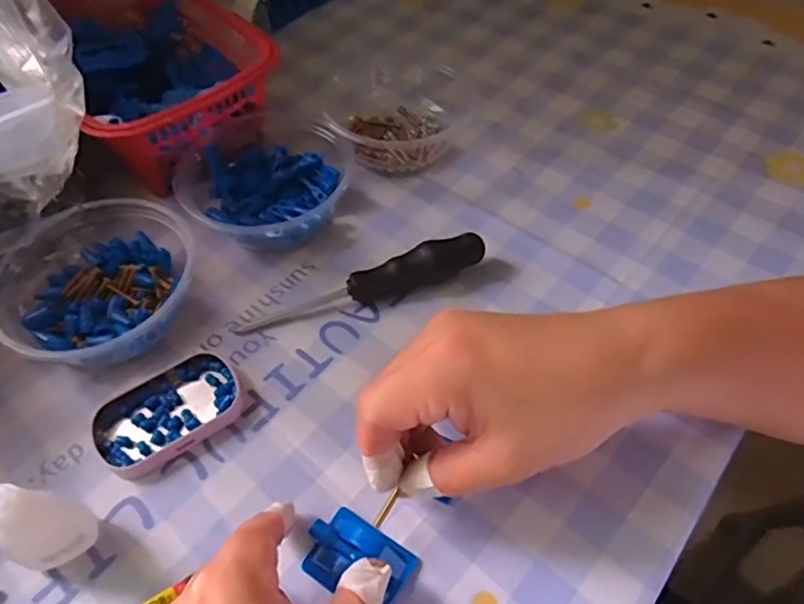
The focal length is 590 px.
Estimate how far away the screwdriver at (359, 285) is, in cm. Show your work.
Edge pixels: (237, 334), (479, 235)
Physical size across the line of sight: about 16.0 cm
Apparent size = sqrt((479 - 237)^2 + (334 - 235)^2) = 261 px
Distance = focal length * physical size / apparent size = 590 * 16.0 / 261 = 36.2 cm
